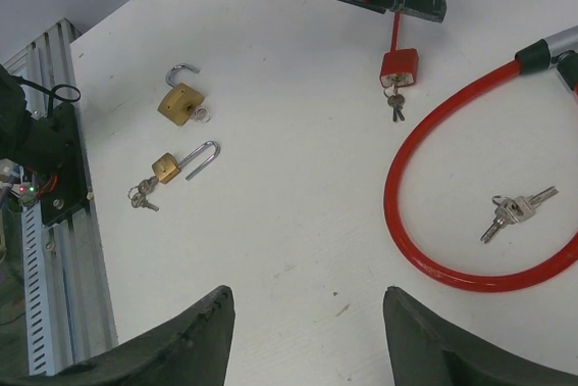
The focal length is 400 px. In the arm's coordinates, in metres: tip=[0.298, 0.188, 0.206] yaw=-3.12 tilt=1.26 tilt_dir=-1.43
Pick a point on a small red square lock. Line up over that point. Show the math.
Small red square lock: at (399, 70)
Spot straight below the gripper: (393, 349)
Offset right in the picture ≈ 0.026 m
Offset up in the picture ≈ 0.257 m
Picture right, in the arm's axes = (cos(yaw), sin(yaw)) = (cos(-3.12), sin(-3.12)) = (-1.000, -0.022)
Picture up, in the arm's axes = (-sin(yaw), cos(yaw)) = (0.022, -1.000)
Move = offset right * picture right + offset up * picture up = 0.026 * (-1.000, -0.022) + 0.257 * (0.022, -1.000) = (-0.020, -0.258) m
Goal = tip + move = (0.298, 0.188) + (-0.020, -0.258) = (0.278, -0.070) m
Distance to move = sqrt((-0.020)^2 + (-0.258)^2) = 0.259 m
Lined up already (within 0.02 m)? 0.259 >= 0.02, so no
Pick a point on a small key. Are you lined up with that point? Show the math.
Small key: at (139, 201)
Spot straight below the gripper: (393, 349)
Offset right in the picture ≈ -0.285 m
Offset up in the picture ≈ 0.178 m
Picture right, in the arm's axes = (cos(yaw), sin(yaw)) = (cos(-3.12), sin(-3.12)) = (-1.000, -0.022)
Picture up, in the arm's axes = (-sin(yaw), cos(yaw)) = (0.022, -1.000)
Move = offset right * picture right + offset up * picture up = -0.285 * (-1.000, -0.022) + 0.178 * (0.022, -1.000) = (0.289, -0.172) m
Goal = tip + move = (0.298, 0.188) + (0.289, -0.172) = (0.587, 0.016) m
Distance to move = sqrt(0.289^2 + (-0.172)^2) = 0.336 m
Lined up (within 0.02 m)? 0.336 >= 0.02, so no
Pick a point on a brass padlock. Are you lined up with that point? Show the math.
Brass padlock: at (181, 106)
Spot straight below the gripper: (393, 349)
Offset right in the picture ≈ -0.232 m
Offset up in the picture ≈ 0.290 m
Picture right, in the arm's axes = (cos(yaw), sin(yaw)) = (cos(-3.12), sin(-3.12)) = (-1.000, -0.022)
Picture up, in the arm's axes = (-sin(yaw), cos(yaw)) = (0.022, -1.000)
Move = offset right * picture right + offset up * picture up = -0.232 * (-1.000, -0.022) + 0.290 * (0.022, -1.000) = (0.238, -0.285) m
Goal = tip + move = (0.298, 0.188) + (0.238, -0.285) = (0.536, -0.097) m
Distance to move = sqrt(0.238^2 + (-0.285)^2) = 0.371 m
Lined up (within 0.02 m)? 0.371 >= 0.02, so no
